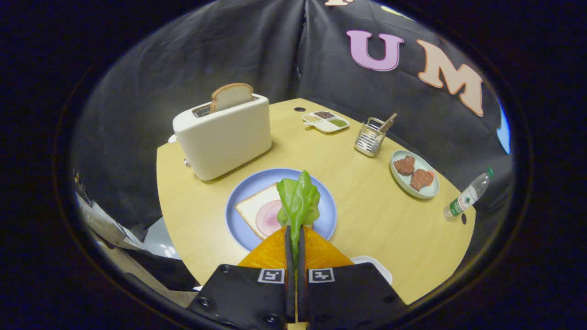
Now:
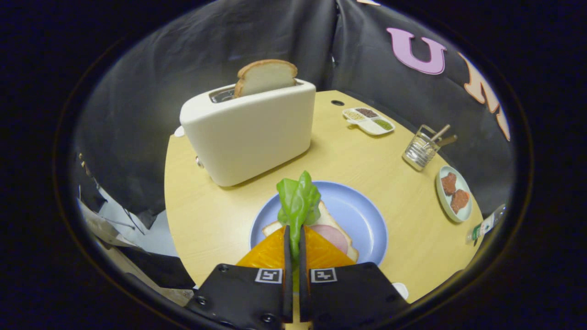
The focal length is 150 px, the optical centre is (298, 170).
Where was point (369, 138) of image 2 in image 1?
[324, 135]
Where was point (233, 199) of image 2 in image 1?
[213, 190]
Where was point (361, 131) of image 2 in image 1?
[317, 131]
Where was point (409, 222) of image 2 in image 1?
[365, 199]
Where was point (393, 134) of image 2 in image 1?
[348, 130]
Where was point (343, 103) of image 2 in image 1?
[304, 109]
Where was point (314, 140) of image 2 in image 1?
[275, 141]
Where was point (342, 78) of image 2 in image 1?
[306, 85]
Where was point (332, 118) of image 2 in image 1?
[293, 122]
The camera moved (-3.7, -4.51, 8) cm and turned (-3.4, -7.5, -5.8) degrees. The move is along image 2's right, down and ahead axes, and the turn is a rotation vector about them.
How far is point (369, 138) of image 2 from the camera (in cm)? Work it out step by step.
Same point in image 1: (324, 135)
Lens distortion: too large to triangulate
Depth by eye ≈ 38.9 cm
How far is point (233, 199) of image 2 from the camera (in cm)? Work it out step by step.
Same point in image 1: (213, 190)
Lens distortion: too large to triangulate
Depth by eye ≈ 25.6 cm
